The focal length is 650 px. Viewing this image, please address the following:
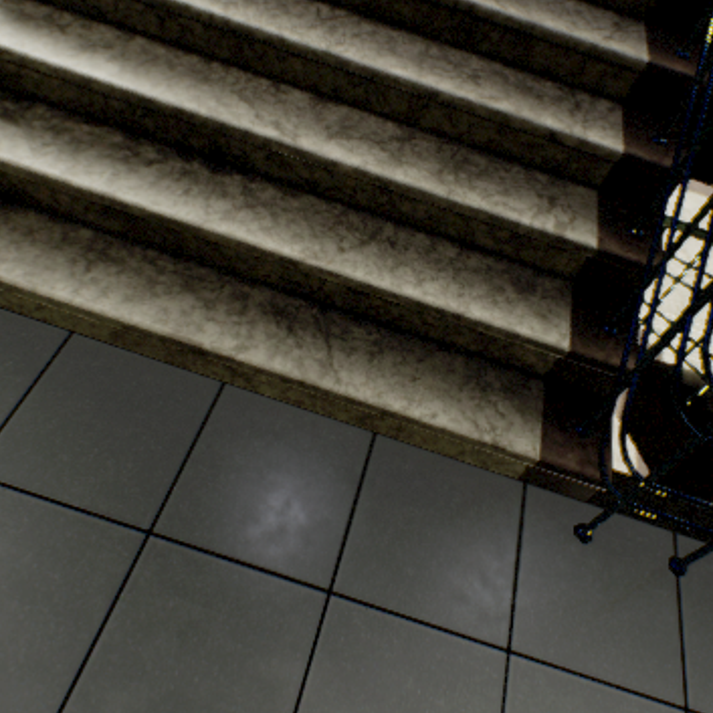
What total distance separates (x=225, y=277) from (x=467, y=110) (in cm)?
95

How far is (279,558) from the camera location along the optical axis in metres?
1.81

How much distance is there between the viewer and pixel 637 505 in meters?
1.80

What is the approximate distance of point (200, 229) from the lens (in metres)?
1.95

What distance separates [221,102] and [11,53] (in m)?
0.65

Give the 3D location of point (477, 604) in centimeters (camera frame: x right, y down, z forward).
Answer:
(34, 67, 183)

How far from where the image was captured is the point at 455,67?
6.89 ft

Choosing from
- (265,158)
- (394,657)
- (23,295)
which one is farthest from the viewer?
(265,158)

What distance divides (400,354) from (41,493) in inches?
42.0

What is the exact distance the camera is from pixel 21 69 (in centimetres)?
206

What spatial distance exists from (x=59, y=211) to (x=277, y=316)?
0.79 metres

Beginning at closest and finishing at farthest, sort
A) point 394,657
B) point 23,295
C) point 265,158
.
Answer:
point 394,657 < point 23,295 < point 265,158

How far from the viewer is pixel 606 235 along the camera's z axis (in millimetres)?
2017

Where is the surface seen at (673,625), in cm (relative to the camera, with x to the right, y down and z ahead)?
(92, 76, 190)

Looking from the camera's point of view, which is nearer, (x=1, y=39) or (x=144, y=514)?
(x=144, y=514)

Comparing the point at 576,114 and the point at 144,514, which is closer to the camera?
the point at 144,514

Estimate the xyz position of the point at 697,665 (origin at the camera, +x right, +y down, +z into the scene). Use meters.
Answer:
(0.96, 0.85, 1.85)

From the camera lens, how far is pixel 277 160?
207 centimetres

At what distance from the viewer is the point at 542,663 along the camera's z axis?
1.78 meters

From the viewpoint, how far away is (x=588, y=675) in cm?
178

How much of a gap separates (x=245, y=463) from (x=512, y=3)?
174 centimetres

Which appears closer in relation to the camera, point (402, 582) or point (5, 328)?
point (402, 582)

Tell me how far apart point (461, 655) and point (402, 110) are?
1.66m
